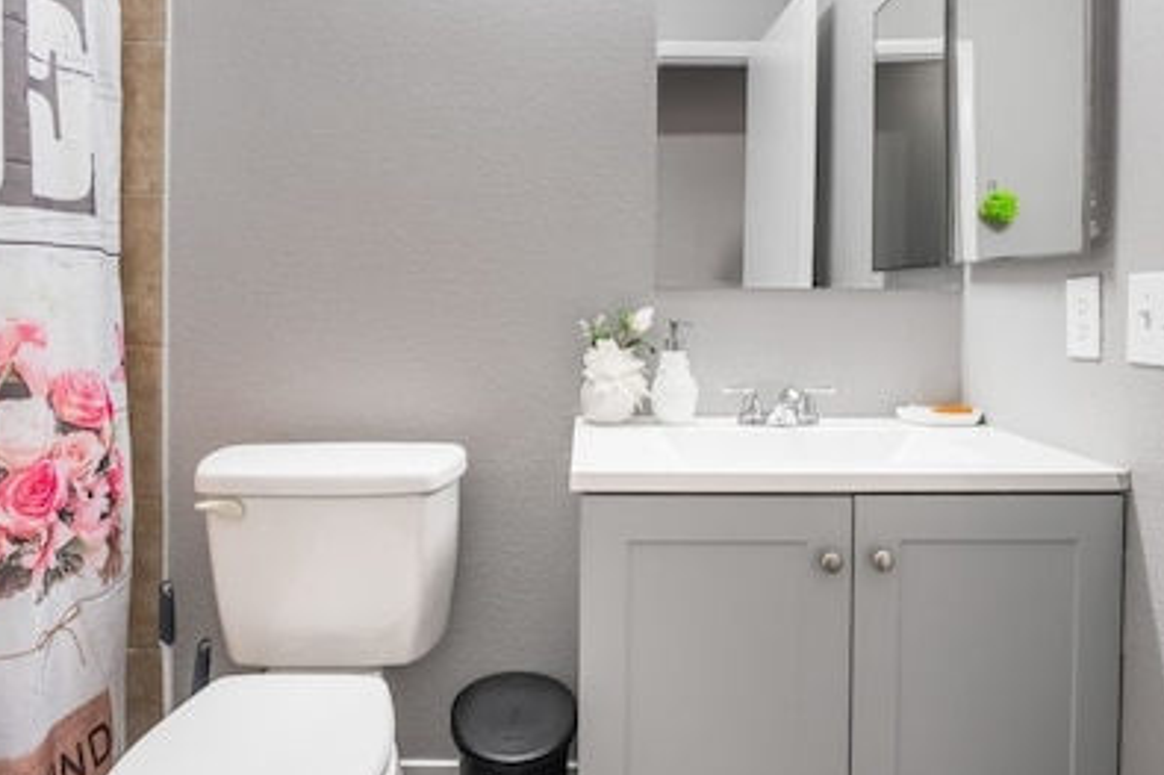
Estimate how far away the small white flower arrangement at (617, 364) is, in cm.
159.5
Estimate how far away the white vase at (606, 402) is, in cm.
158.6
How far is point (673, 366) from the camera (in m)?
1.605
